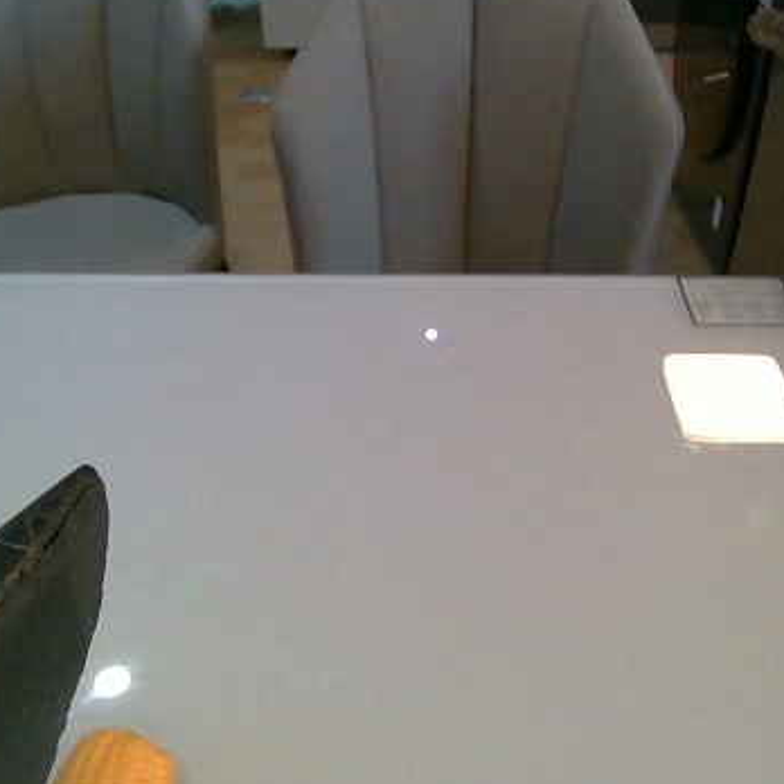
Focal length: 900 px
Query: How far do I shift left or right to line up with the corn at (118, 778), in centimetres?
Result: 13.4 left
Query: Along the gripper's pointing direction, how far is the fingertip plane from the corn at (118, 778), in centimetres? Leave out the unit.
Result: 15.9
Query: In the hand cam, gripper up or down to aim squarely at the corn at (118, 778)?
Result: down
